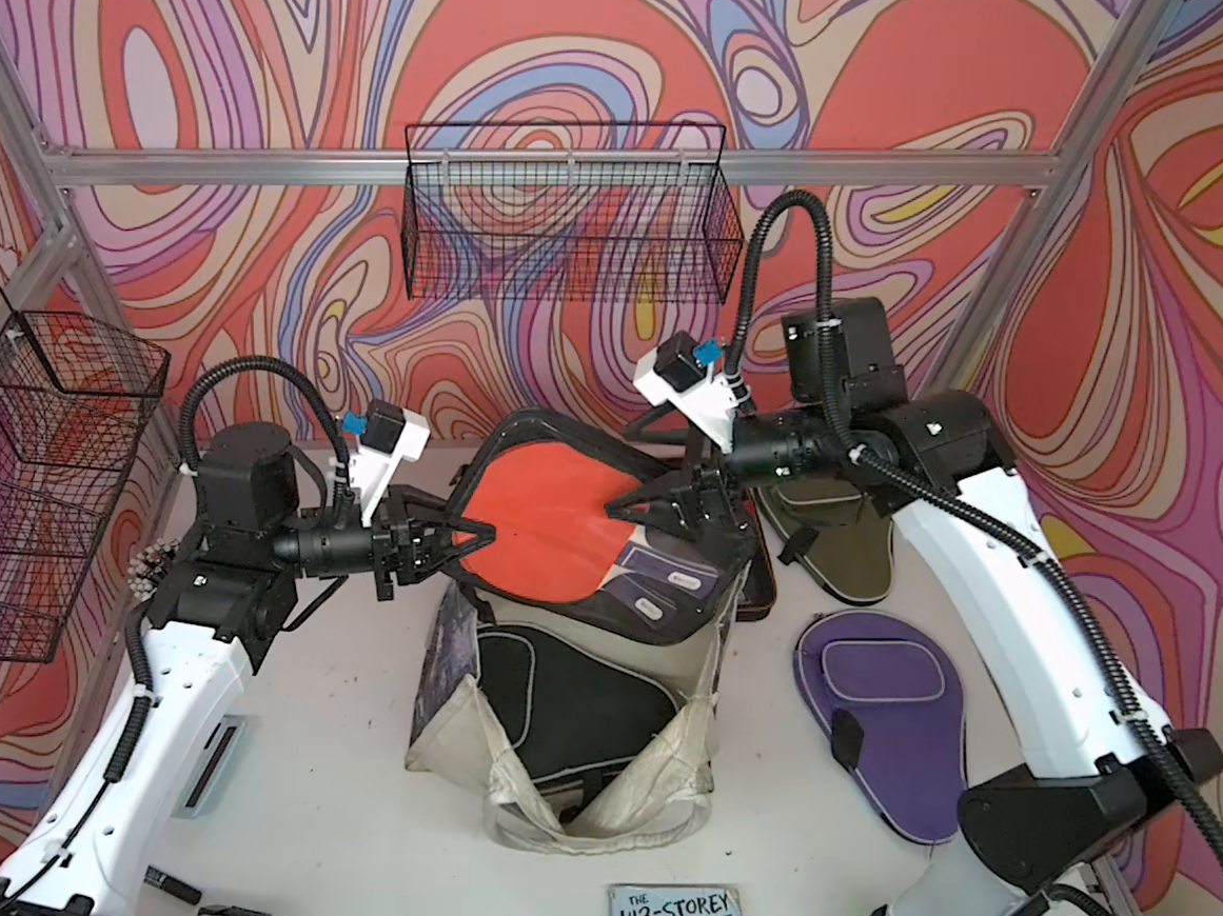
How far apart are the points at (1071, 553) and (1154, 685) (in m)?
0.177
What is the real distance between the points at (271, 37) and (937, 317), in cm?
93.0
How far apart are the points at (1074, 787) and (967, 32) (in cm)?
79.7
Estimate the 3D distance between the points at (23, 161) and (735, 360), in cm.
83.5
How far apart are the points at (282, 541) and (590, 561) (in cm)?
25.7
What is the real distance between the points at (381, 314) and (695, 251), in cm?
43.6
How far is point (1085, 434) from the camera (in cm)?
88.3
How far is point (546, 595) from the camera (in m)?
0.693
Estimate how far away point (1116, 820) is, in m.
0.409
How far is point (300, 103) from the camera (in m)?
0.878
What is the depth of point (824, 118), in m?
0.892
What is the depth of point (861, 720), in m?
0.919
